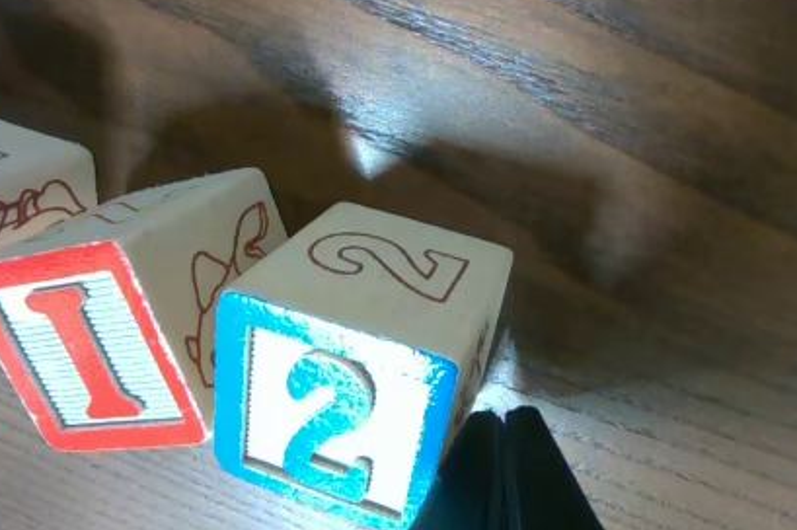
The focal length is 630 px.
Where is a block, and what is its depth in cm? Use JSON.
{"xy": [355, 318], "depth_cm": 7.1}
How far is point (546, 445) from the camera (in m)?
0.082
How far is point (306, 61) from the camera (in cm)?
9.2
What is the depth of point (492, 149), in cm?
9.0
